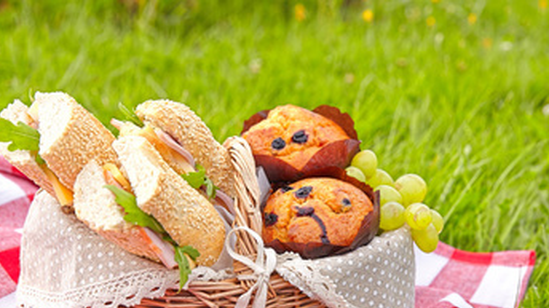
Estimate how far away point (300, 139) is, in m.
1.097
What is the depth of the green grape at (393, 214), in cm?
108.1
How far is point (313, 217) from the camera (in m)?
1.057
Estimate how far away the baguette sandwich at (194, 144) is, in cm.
104.7
